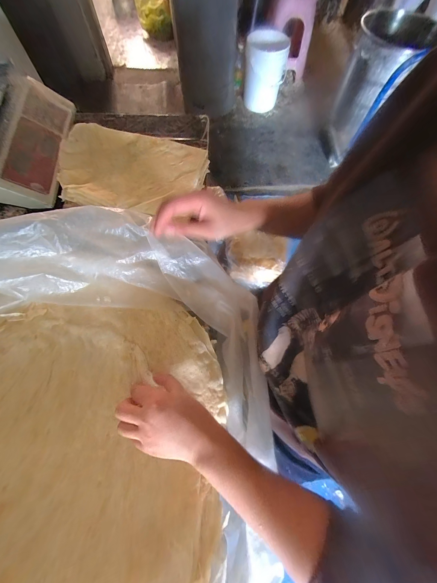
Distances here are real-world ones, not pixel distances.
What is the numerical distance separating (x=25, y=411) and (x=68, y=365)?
0.074m

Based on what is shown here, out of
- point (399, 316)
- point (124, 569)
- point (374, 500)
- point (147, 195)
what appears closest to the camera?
point (399, 316)

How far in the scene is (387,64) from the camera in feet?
3.924

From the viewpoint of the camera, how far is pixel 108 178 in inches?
18.51

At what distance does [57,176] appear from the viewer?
0.475m

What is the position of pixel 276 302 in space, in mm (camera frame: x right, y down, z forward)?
(76, 15, 297)

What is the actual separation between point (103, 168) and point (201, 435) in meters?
0.528

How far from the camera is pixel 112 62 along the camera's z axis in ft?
6.286

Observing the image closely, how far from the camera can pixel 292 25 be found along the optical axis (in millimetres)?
1725

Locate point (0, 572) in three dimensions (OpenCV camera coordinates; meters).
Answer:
(-0.262, 0.337, 0.274)

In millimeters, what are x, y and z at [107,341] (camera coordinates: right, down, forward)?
(-183, 83, 378)

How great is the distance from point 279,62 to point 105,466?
229.7 centimetres

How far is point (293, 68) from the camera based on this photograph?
1.841m

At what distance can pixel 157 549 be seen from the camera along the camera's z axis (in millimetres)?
282

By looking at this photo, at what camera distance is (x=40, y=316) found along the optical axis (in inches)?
15.54

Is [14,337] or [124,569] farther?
[14,337]

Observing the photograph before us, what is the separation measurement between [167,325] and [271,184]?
59.24 inches

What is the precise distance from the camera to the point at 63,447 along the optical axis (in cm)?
32.4

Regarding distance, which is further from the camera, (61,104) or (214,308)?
(61,104)

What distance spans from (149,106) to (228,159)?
1043 millimetres

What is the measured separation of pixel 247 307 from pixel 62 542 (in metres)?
0.397

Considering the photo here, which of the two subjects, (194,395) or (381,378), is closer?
(381,378)

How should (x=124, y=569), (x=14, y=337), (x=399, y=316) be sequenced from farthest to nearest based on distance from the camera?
(x=14, y=337) > (x=124, y=569) > (x=399, y=316)
